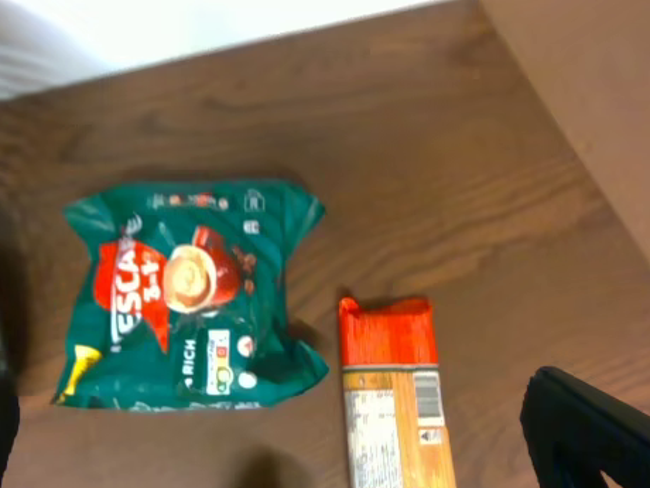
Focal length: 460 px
How much distance separates the camera from the point at column 120, row 126 (millimeters)? Tell me briefly.
Answer:
I'd say 493mm.
From this vantage point, how far off is the point at column 459, row 297 (millimeters)? Tell me briefly.
Answer:
Approximately 476mm.
What distance is the point at column 551, row 440 from the camera at (millimeters)? Tell me briefly.
Answer:
The point at column 551, row 440 sits about 91mm away.
